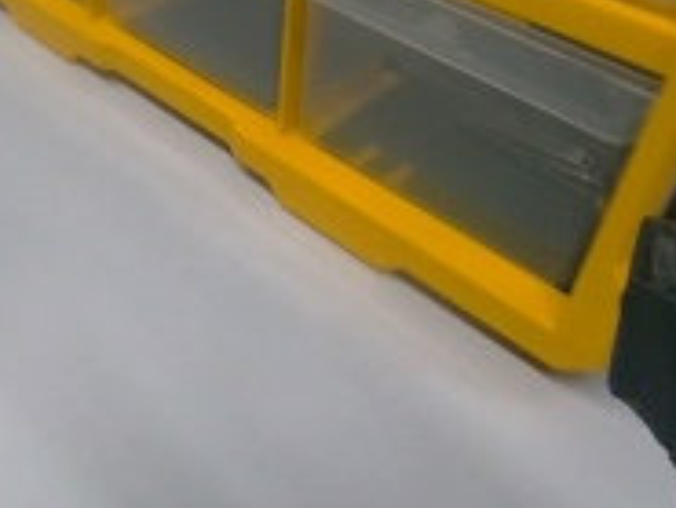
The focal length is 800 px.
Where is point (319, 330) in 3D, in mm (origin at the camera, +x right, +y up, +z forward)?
(-7, -25, 269)

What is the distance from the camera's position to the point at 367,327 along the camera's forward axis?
0.894ft

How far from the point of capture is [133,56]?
1.094 ft

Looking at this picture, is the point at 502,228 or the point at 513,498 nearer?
the point at 513,498

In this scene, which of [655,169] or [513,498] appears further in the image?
[513,498]

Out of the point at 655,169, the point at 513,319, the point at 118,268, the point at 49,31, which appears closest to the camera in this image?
the point at 655,169

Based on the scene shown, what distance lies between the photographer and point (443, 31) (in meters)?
0.22

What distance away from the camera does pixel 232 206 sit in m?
0.31

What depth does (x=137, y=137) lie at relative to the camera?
13.04 inches

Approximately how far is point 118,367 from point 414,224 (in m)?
0.11

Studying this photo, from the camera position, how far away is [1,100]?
341 millimetres

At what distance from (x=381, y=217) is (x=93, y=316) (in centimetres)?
10.4

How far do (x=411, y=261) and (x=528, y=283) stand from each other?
3.8 cm

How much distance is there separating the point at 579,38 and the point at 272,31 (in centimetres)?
11.7

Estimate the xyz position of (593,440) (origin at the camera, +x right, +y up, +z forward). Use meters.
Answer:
(0.074, -0.054, 0.252)

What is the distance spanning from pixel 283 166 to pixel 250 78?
39 mm

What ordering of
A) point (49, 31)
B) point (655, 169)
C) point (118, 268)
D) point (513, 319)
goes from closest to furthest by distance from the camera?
point (655, 169) < point (513, 319) < point (118, 268) < point (49, 31)

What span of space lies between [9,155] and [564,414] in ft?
0.76

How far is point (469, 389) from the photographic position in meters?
0.26

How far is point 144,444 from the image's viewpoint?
232mm

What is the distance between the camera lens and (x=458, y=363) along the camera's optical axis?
0.27 meters

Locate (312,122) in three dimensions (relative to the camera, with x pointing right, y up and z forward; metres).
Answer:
(-0.010, 0.049, 0.294)
